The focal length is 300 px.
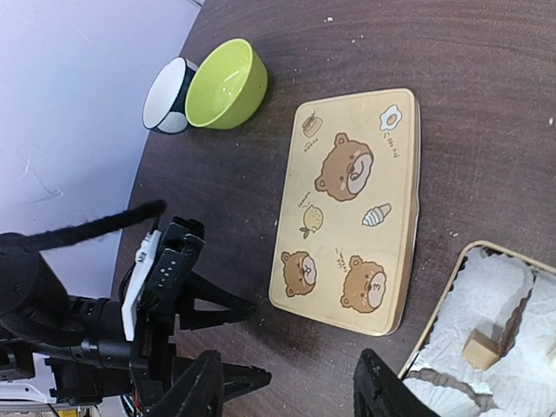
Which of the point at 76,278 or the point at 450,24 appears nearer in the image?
the point at 450,24

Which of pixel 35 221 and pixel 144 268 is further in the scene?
pixel 35 221

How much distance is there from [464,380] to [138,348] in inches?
8.57

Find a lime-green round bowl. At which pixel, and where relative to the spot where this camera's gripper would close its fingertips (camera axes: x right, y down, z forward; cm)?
(226,82), offset (-7.3, -21.3, 26.0)

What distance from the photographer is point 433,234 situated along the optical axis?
19.0cm

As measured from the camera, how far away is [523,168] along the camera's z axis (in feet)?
0.507

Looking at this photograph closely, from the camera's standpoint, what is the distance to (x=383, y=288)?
0.191 meters

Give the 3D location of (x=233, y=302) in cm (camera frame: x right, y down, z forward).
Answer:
(-4.5, 8.9, 26.0)

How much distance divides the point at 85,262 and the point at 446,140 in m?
0.631

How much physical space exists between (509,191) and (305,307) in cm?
17.8

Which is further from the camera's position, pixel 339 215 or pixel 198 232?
pixel 339 215

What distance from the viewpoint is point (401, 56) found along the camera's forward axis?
227 mm

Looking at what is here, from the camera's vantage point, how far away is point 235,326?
0.941 ft

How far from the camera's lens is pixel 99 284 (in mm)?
535

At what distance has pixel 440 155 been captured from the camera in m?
0.196

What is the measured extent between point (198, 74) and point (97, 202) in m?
0.352

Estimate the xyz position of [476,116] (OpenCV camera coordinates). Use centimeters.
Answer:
(14.5, -6.7, 18.1)

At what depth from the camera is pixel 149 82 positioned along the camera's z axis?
0.543m
